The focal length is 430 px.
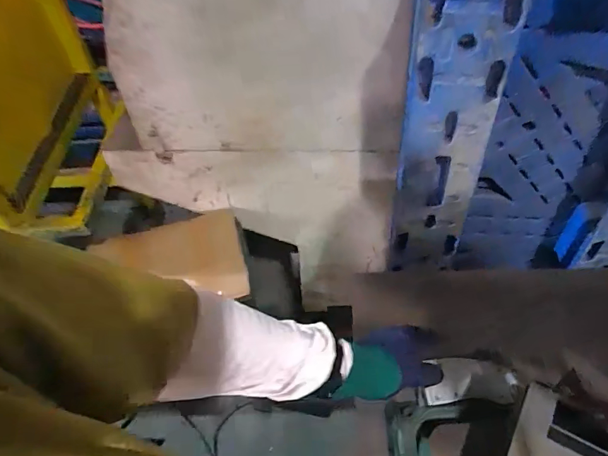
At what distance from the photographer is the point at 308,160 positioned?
39.64 inches

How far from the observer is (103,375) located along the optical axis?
0.975 feet

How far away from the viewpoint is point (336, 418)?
126.9cm

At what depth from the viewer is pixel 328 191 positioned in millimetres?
1089

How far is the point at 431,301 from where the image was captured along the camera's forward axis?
76.7cm

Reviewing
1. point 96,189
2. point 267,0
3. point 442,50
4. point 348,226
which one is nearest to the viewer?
point 442,50

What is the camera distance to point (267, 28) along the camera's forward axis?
78.5 centimetres

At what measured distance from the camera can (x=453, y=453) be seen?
1.576ft

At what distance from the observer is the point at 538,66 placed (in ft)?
2.312

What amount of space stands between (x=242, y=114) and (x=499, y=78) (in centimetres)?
51.5

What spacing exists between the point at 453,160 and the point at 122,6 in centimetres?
61.1

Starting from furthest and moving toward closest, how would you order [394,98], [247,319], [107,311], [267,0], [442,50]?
[394,98], [267,0], [442,50], [247,319], [107,311]

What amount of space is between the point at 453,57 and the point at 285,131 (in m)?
0.417

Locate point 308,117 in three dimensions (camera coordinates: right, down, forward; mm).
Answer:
(17, -229, 922)

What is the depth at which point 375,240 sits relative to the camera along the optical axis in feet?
3.947

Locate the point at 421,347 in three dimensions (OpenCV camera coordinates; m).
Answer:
(0.162, 0.163, 0.558)

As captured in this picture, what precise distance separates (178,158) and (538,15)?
2.517 feet

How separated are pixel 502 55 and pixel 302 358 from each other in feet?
1.716

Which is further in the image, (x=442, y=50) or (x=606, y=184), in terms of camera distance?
(x=606, y=184)

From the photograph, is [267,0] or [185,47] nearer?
[267,0]

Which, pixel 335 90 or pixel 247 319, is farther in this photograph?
pixel 335 90

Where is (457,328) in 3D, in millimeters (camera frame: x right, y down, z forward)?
(285, 186, 747)

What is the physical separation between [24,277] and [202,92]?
2.331 ft
